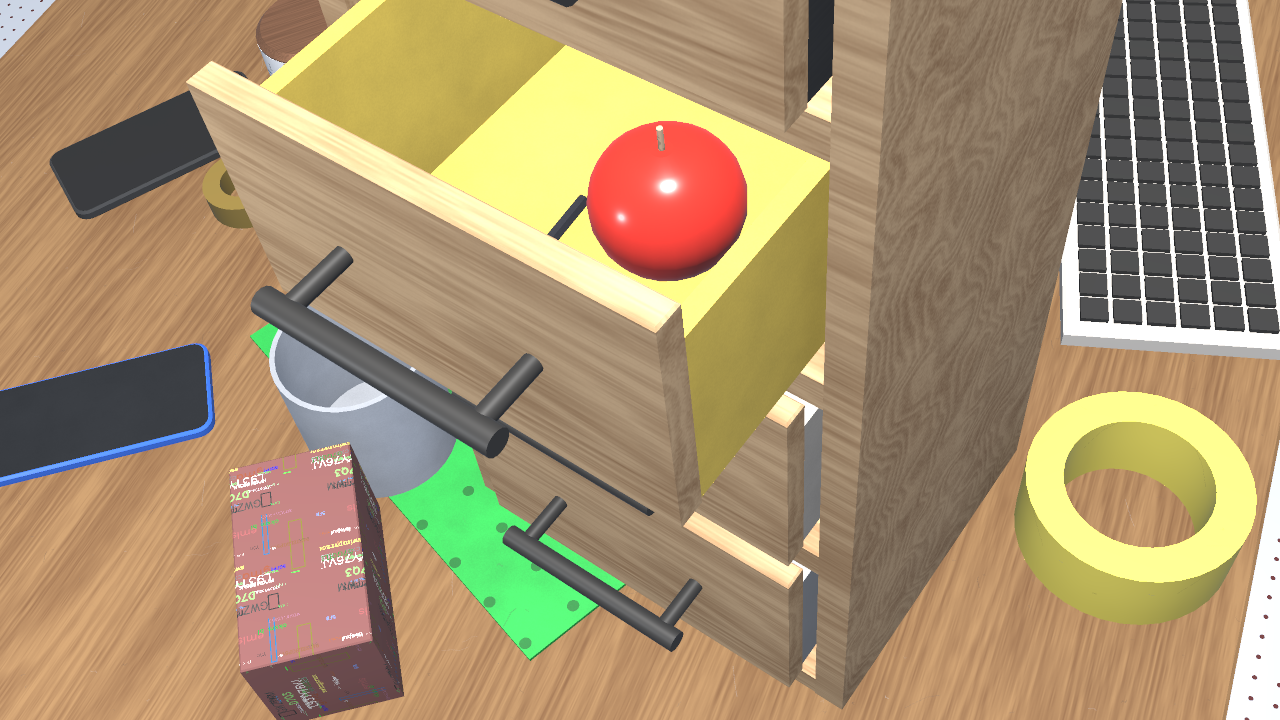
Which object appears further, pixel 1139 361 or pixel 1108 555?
pixel 1139 361

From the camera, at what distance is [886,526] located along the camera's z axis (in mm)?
614

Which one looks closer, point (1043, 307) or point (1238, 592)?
point (1043, 307)

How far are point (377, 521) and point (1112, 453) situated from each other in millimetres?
411

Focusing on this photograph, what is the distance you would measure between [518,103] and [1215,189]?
49.8cm

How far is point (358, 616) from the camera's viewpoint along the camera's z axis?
69.9 centimetres

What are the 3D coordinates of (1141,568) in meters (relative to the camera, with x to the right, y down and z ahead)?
(0.249, 0.104, 0.701)

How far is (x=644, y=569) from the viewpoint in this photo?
718 millimetres

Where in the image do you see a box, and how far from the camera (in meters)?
(312,585), 0.711 meters

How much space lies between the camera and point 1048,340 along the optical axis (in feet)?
2.774

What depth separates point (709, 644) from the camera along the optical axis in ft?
2.460

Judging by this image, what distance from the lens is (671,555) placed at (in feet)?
2.234

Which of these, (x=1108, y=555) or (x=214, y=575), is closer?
(x=1108, y=555)

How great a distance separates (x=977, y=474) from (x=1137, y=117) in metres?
0.326

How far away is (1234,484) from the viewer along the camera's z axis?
0.724 m

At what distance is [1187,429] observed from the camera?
0.746 meters

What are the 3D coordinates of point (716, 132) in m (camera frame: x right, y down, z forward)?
(0.031, -0.093, 0.579)

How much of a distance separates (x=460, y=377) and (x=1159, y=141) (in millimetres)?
589
